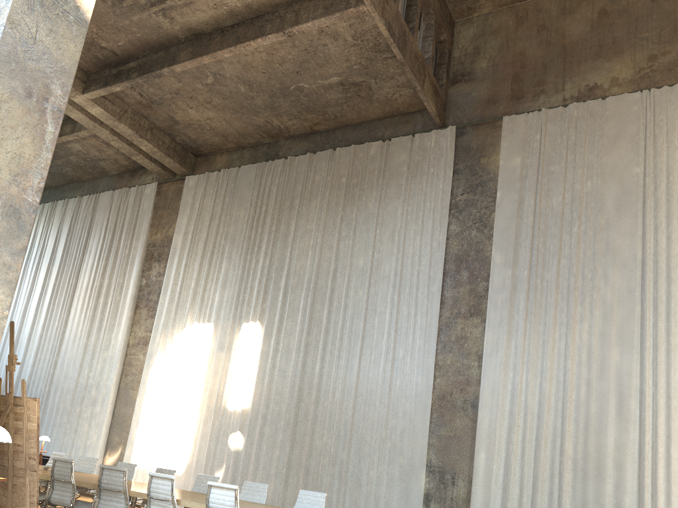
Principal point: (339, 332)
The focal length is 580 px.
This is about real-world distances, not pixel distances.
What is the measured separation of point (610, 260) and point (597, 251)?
0.27 meters

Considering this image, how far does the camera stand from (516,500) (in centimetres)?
963

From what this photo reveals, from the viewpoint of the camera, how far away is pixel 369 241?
12.5 metres

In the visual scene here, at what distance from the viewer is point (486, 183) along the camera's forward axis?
460 inches

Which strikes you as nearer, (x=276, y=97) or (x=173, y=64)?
(x=173, y=64)

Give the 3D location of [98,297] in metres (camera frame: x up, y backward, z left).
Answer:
(0.98, -16.42, 6.79)

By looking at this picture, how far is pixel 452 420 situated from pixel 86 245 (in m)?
12.5

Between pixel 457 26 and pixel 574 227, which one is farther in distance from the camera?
pixel 457 26

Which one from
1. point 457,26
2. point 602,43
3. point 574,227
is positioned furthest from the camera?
point 457,26

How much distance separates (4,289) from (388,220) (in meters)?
9.09

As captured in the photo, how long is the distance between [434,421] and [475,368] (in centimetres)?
124

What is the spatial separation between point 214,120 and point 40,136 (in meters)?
10.6

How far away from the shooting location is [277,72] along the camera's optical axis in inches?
486

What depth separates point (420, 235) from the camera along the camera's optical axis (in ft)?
38.9

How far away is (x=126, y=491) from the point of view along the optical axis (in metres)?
6.95

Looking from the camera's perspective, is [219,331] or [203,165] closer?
[219,331]

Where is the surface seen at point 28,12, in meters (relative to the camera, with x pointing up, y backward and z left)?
(2.44, -4.42, 2.36)

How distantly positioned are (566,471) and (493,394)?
1742 mm

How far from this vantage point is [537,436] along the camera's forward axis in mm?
9732

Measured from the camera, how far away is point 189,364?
14.0 m

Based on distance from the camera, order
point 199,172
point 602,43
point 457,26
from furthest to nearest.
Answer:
1. point 199,172
2. point 457,26
3. point 602,43

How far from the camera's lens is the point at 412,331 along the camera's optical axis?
1138cm

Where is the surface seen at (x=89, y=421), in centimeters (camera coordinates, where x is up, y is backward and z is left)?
(-232, -1515, 649)
